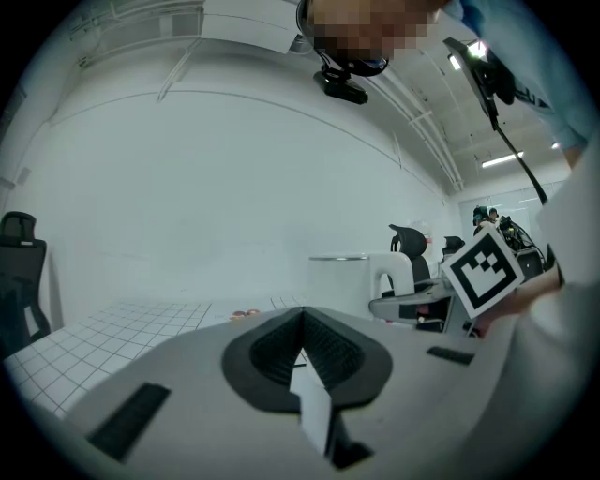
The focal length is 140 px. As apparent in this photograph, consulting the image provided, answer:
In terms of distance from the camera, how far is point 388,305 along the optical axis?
163 millimetres

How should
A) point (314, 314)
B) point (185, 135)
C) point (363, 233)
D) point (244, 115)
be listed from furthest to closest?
point (363, 233)
point (244, 115)
point (185, 135)
point (314, 314)

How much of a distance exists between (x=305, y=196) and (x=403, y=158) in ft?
4.682

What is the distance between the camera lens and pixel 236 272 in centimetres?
66.7

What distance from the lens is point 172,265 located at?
0.540m

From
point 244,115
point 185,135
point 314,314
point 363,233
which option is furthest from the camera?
point 363,233

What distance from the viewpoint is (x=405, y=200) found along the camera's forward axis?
1.272 meters

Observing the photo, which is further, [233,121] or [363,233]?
[363,233]

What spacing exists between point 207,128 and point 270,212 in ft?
1.939

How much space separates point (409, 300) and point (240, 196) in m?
0.741

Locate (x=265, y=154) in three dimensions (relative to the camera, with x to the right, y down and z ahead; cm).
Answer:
(-19.4, -47.1, 70.4)

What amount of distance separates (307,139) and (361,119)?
713 mm

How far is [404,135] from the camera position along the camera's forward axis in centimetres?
127.8

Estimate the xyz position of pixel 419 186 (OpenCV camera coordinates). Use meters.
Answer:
(1.538, -0.687, 1.454)

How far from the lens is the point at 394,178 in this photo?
118.4 cm

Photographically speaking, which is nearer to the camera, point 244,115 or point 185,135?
point 185,135

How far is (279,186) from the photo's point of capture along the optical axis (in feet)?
2.442

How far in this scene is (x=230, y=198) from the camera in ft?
2.116

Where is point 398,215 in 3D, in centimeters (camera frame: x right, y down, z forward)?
(95.6, -23.3, 121.0)

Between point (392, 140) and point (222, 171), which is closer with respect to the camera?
point (222, 171)

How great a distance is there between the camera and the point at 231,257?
2.151 ft

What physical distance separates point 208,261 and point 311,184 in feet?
2.319

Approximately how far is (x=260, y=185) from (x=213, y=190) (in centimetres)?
23.8
